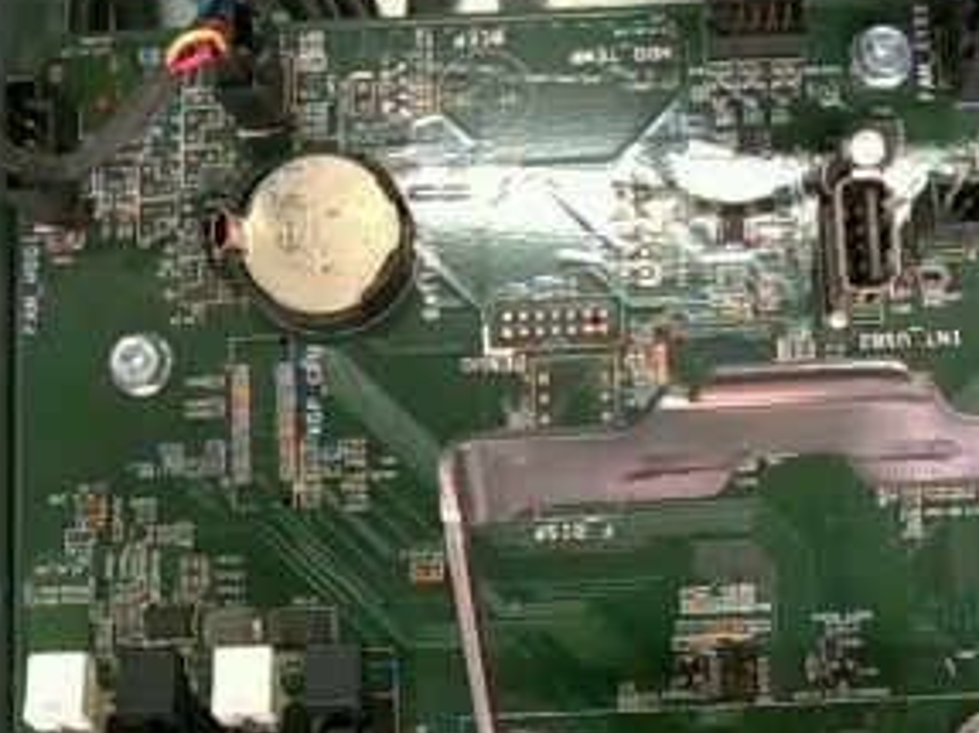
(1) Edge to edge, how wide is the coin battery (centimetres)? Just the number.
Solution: 2.3
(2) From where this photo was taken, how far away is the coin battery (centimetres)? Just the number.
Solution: 16.3
